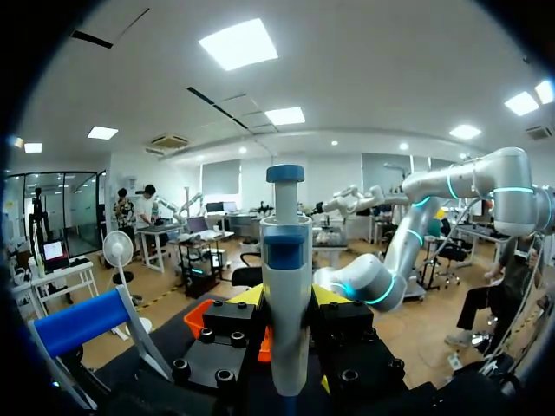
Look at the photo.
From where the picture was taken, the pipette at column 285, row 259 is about 8.3 cm away.
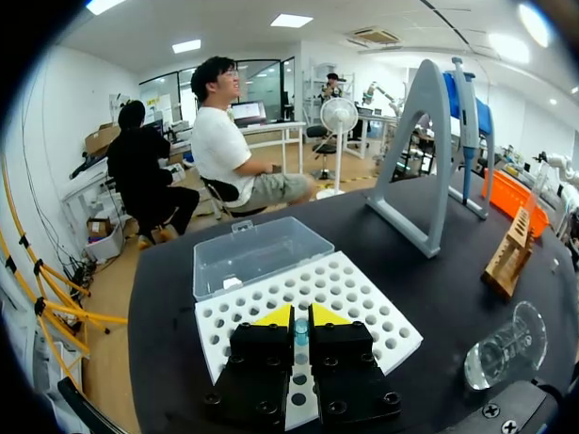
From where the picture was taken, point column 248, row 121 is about 168.6 cm away.
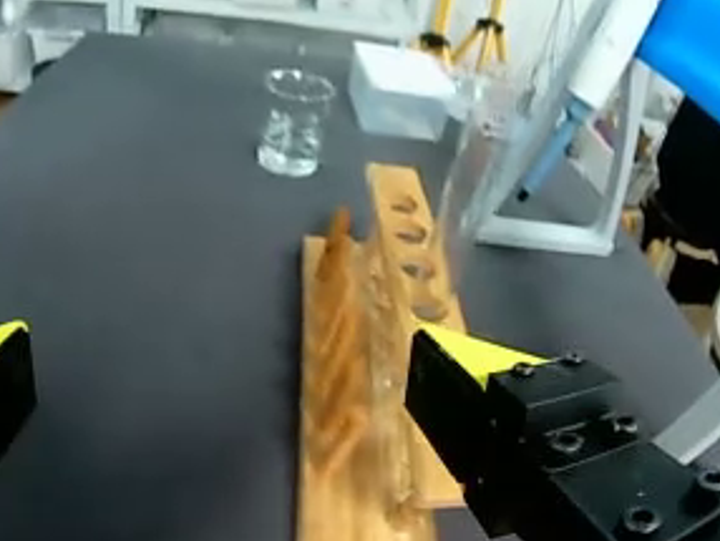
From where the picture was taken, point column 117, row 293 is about 33.0 cm away.
